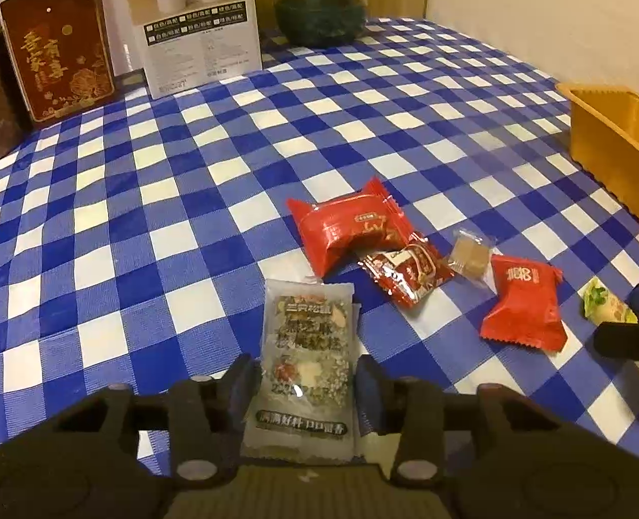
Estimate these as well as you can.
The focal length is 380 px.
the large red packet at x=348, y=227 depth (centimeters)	20
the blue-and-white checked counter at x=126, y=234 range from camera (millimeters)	225
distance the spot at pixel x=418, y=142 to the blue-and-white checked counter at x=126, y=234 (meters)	0.24
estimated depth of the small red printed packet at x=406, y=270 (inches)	7
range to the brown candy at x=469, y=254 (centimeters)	20
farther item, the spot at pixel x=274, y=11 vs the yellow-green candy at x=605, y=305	spot at pixel x=274, y=11
